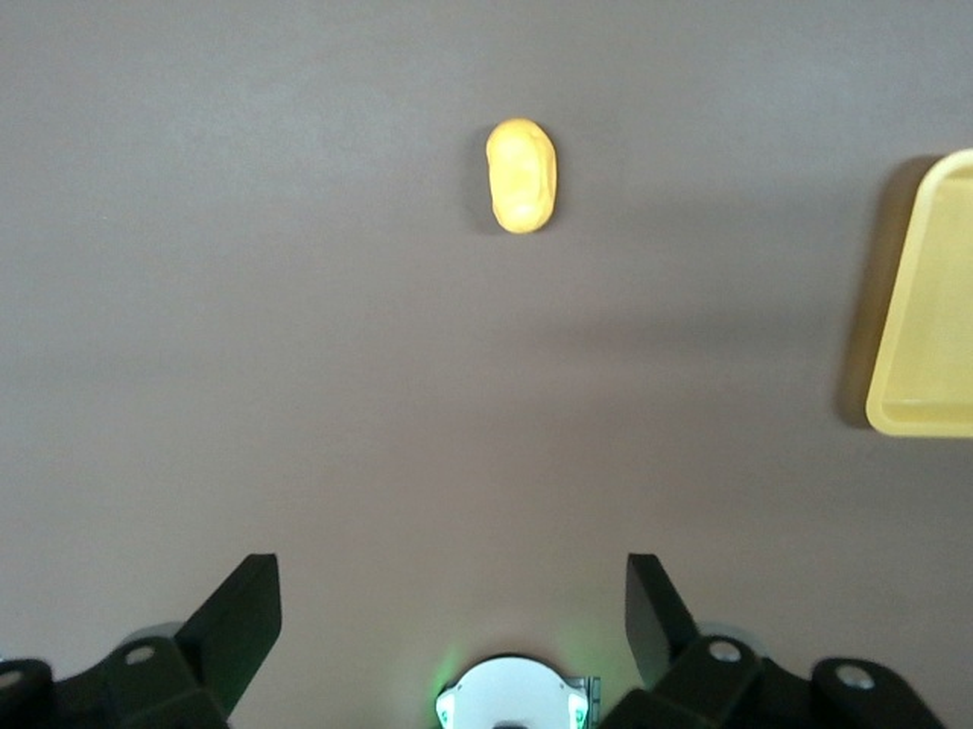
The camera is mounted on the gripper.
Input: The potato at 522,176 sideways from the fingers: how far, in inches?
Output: right: 1.3
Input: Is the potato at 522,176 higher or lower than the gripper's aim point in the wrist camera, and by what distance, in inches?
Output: up: 7.4
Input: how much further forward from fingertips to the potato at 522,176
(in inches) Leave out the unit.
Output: 12.5
